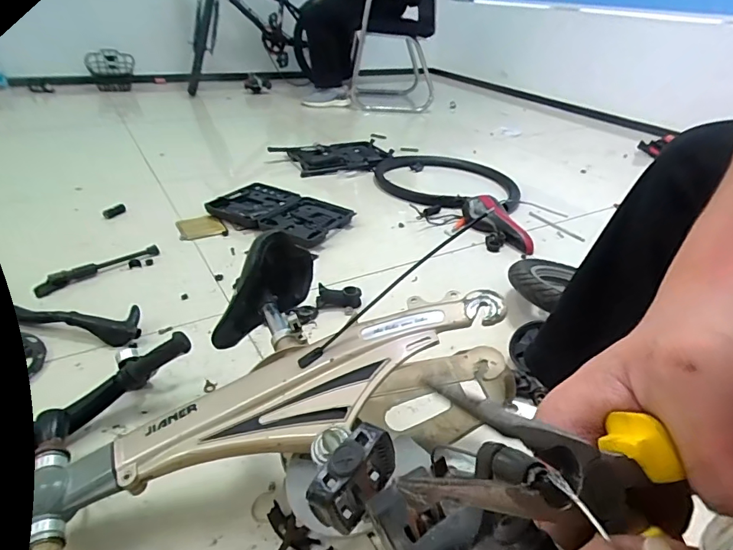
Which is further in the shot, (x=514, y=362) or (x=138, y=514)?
(x=514, y=362)

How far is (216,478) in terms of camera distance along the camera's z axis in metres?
0.644

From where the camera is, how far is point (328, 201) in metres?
1.467

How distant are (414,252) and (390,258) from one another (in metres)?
0.078

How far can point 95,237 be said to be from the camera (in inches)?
45.89

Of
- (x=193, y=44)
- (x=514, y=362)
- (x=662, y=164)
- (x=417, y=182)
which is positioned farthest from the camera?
(x=193, y=44)

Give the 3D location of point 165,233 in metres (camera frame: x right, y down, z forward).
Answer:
(-0.542, -0.111, 1.232)

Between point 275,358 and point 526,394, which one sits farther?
point 526,394

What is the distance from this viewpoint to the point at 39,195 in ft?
4.379

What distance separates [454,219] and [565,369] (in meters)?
1.067

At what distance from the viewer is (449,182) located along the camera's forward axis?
1.739m

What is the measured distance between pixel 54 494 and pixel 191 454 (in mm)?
157

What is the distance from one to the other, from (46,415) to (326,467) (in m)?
0.498

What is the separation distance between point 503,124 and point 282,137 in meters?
1.306

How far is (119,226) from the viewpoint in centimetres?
123.5

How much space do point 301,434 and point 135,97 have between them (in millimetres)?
2545

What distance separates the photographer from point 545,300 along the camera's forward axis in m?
0.915

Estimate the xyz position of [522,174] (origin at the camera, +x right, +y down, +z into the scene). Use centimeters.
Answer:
(71.1, -45.6, 207.4)

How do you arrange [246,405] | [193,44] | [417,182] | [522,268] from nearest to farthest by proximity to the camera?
[246,405] → [522,268] → [417,182] → [193,44]

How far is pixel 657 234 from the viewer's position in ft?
1.079

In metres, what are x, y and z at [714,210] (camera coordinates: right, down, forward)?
(0.148, -0.027, 0.194)

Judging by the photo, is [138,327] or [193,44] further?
[193,44]

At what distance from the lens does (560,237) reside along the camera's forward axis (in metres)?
1.408
